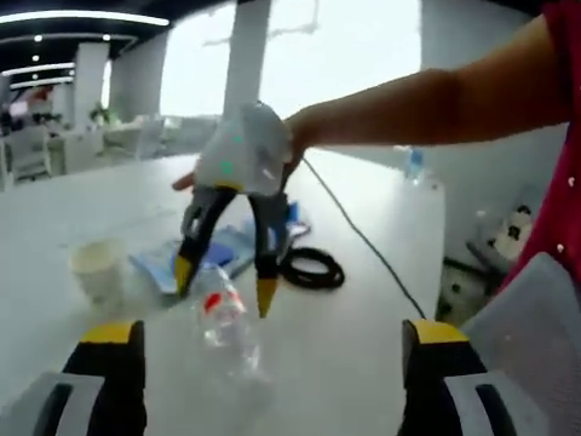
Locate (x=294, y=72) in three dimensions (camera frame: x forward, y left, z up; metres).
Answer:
(2.515, -0.070, 1.606)

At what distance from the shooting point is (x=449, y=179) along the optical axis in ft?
6.320

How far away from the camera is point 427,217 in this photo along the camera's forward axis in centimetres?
79.4

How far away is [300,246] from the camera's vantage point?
49.8cm

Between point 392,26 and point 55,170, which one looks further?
point 55,170

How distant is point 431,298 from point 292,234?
29.8 centimetres

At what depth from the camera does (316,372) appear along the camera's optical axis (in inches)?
9.32

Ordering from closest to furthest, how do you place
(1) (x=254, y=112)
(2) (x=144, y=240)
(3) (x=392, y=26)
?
(1) (x=254, y=112)
(2) (x=144, y=240)
(3) (x=392, y=26)

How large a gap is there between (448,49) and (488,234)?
158.8 centimetres

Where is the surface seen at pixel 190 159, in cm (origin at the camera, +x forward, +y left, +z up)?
(113.2, 47.1, 27.9)

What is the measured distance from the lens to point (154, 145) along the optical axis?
2417mm

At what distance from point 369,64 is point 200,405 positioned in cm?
262.8

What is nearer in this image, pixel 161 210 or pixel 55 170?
pixel 161 210

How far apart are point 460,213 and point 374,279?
6.688 ft

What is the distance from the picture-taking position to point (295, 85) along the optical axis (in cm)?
255.7

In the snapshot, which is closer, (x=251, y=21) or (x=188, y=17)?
(x=251, y=21)

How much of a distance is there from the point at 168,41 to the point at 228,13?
5.196 feet

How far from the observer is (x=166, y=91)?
149.01 inches

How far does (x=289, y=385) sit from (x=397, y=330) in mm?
173

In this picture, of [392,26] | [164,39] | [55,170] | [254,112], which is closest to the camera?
[254,112]

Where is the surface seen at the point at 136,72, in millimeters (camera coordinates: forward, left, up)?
(4045, 3192, 3090)

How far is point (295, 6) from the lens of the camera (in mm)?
2229

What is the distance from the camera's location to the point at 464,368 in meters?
0.063
